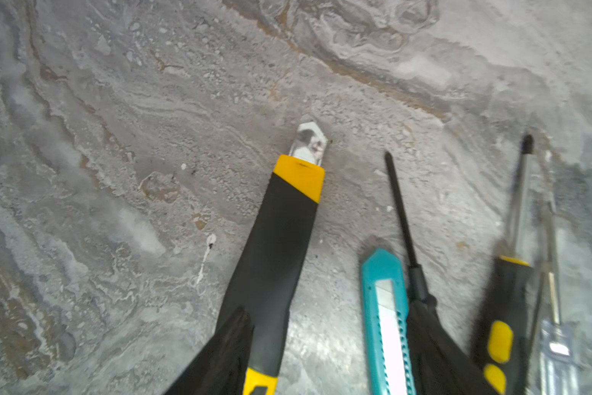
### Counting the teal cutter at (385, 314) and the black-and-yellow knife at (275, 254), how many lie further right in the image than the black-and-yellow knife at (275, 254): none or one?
one

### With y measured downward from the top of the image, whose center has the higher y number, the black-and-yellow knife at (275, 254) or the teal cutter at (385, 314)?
the teal cutter

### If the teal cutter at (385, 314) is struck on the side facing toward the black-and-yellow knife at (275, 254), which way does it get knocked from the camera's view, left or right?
right

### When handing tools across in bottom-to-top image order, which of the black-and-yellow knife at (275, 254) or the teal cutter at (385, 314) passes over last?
the black-and-yellow knife

